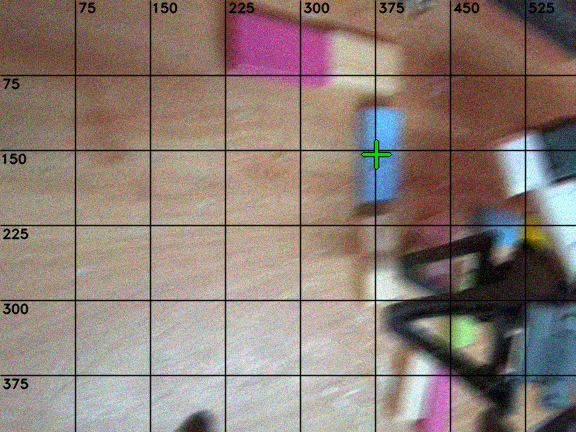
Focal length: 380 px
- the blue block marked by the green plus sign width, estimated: 0.031 m
